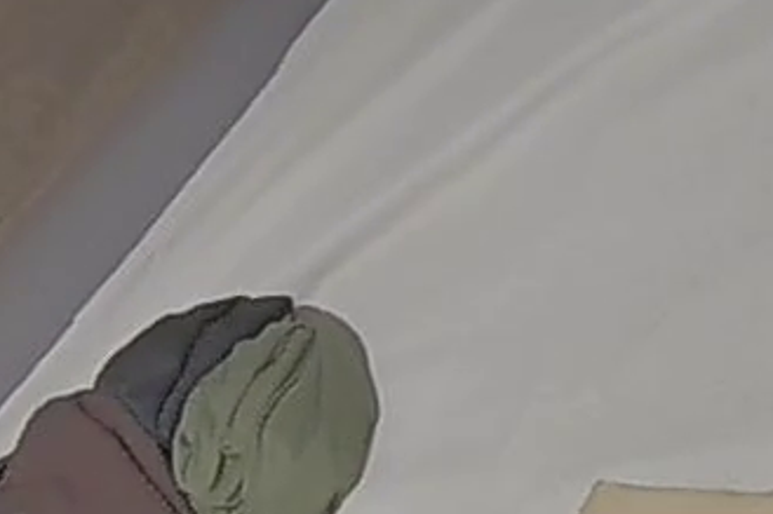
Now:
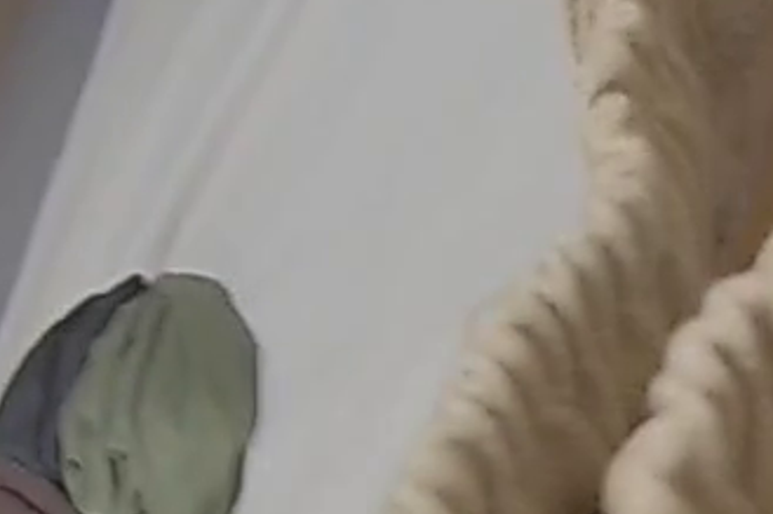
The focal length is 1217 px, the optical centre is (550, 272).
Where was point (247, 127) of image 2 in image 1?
[425, 212]
